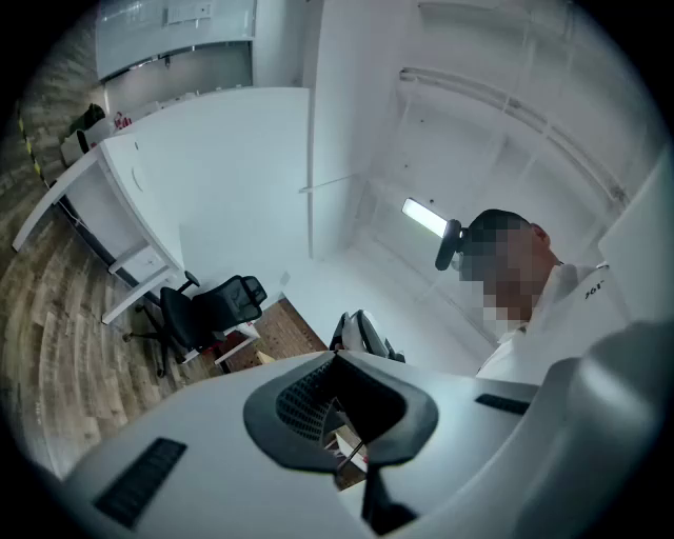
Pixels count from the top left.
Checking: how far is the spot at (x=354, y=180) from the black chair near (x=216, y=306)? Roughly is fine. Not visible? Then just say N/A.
Approx. 246 cm
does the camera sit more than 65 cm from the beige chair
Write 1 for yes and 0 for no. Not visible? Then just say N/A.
N/A
